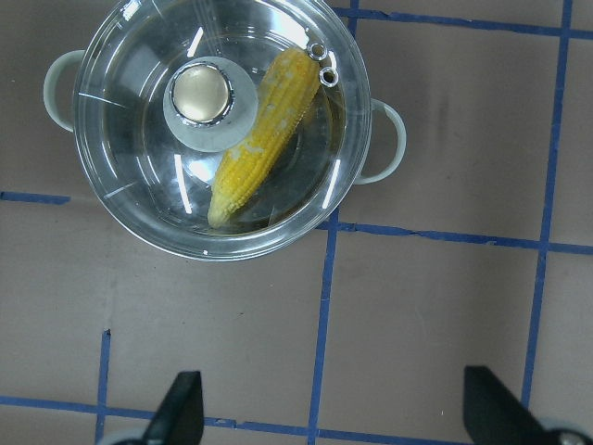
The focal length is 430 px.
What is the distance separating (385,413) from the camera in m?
0.489

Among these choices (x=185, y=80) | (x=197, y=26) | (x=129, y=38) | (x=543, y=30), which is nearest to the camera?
(x=185, y=80)

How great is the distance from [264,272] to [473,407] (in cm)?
36.2

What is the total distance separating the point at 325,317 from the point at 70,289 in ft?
0.962

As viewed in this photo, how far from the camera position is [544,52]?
1.553 feet

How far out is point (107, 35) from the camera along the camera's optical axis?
352 millimetres

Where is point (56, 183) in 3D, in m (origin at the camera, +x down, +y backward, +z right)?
(-0.045, -0.490, -0.275)

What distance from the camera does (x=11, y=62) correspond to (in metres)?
0.487

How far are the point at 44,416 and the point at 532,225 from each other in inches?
23.57

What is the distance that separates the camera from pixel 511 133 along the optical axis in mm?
477

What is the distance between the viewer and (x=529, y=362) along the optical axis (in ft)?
1.589

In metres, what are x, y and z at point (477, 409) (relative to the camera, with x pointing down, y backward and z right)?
(0.058, -0.135, 0.056)

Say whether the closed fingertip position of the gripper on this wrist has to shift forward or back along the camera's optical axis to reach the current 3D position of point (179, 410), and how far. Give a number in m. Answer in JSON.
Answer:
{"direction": "back", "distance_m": 0.041}

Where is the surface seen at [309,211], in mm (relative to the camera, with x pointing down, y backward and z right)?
(-9, -357, 9)

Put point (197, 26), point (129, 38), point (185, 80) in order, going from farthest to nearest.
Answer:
point (197, 26) → point (129, 38) → point (185, 80)

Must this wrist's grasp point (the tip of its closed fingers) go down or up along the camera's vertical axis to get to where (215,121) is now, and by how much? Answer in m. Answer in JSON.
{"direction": "up", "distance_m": 0.125}

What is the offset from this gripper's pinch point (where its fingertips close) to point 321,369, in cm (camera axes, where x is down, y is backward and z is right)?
(10.9, -32.9, 1.5)

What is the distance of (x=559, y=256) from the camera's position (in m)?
0.480

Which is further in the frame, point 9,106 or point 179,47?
point 9,106

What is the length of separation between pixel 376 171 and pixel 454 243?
4.65 inches

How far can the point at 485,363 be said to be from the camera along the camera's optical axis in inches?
19.11

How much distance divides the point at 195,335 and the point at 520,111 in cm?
44.2

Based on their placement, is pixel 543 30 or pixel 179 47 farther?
pixel 543 30

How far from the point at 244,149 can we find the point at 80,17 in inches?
10.80

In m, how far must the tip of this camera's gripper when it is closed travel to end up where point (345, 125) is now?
0.244

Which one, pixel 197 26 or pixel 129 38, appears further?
pixel 197 26

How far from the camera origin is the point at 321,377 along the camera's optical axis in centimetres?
48.9
